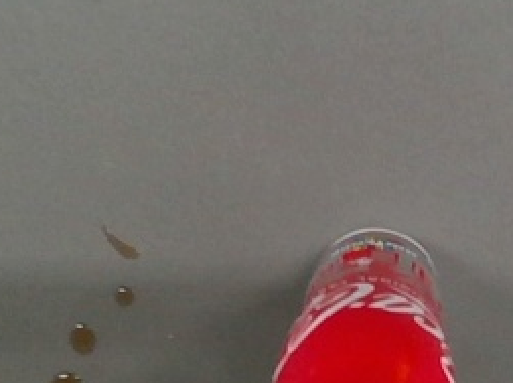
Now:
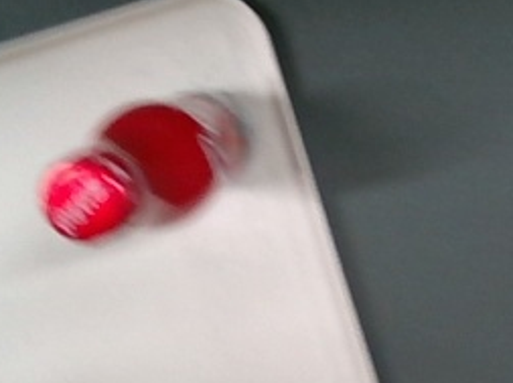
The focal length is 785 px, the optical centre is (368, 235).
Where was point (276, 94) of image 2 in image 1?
out of view
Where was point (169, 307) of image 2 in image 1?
out of view
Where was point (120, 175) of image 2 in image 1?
moved
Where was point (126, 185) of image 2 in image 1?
moved
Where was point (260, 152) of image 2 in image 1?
out of view
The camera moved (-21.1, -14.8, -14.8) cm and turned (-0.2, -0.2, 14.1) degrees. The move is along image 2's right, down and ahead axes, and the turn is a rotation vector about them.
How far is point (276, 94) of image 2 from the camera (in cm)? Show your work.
Same point in image 1: out of view, so can't triangulate
Depth: about 41.0 cm
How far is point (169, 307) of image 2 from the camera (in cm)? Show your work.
Same point in image 1: out of view, so can't triangulate
Depth: about 43.4 cm
